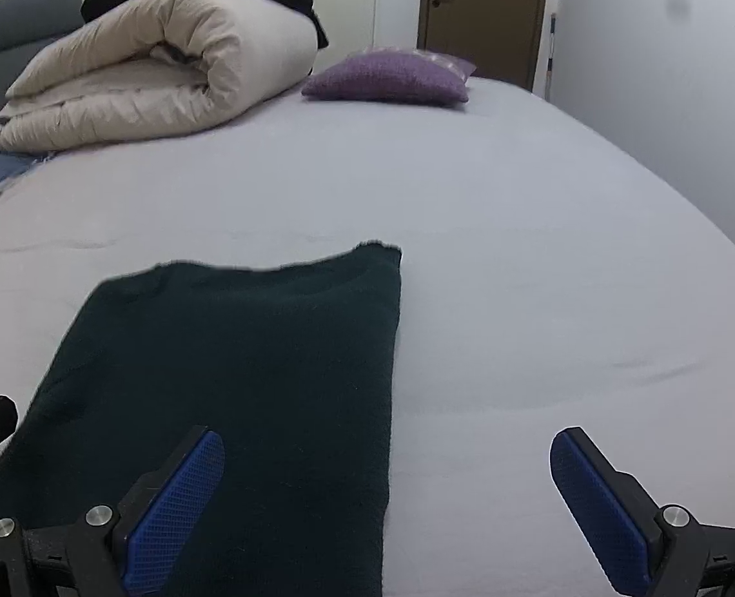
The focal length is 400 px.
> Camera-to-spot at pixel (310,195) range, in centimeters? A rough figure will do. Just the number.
59
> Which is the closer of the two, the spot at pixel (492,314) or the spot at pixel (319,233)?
spot at pixel (492,314)
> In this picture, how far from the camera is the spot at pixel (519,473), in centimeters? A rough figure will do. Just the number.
24
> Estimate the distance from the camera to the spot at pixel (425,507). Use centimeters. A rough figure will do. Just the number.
22
